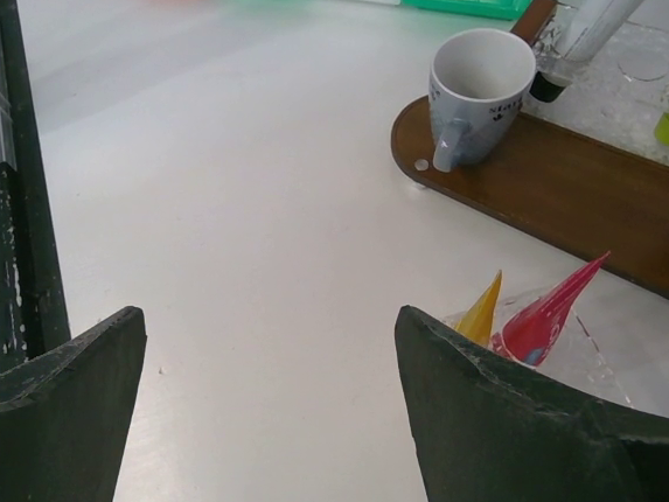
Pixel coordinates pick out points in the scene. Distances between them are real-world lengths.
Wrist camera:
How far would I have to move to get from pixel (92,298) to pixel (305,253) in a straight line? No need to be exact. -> Approximately 19cm.
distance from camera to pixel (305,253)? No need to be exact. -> It's 43cm away.
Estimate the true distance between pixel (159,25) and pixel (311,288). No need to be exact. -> Estimated: 40cm.
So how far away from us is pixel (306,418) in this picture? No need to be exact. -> That's 37cm.
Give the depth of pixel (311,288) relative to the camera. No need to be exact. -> 41cm or so.
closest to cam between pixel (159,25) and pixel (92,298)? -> Pixel (92,298), by the look of it.
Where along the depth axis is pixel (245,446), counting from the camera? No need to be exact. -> 36cm from the camera.
